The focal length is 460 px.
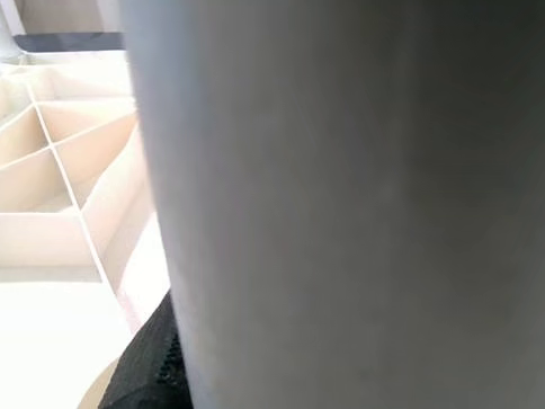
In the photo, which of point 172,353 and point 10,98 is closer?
point 172,353

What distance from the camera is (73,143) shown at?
0.299 meters

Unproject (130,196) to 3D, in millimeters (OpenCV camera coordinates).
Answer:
(-84, -5, 273)

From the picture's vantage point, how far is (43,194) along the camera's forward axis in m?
0.275

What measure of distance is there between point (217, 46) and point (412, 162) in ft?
0.069

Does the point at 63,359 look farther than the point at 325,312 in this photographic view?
Yes

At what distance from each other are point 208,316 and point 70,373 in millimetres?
152

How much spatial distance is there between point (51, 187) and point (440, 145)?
280 mm

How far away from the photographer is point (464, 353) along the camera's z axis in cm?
5.2

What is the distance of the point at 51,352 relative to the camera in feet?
0.627

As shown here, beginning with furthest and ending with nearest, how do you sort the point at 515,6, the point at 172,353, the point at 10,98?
the point at 10,98, the point at 172,353, the point at 515,6

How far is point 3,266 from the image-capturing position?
237mm

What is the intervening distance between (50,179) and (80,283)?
9.1 centimetres

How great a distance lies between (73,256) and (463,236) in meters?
0.223

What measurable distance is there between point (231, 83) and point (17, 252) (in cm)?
23.3

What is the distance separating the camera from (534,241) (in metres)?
0.046

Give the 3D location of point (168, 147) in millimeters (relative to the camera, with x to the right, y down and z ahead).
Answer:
(-11, -6, 50)

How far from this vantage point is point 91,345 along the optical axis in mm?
190

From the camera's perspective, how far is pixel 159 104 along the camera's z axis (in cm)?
4.8

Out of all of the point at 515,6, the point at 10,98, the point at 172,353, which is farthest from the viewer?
the point at 10,98

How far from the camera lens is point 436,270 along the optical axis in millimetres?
48

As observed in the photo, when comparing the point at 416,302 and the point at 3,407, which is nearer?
the point at 416,302

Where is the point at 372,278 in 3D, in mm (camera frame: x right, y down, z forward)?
(11, 8, 49)
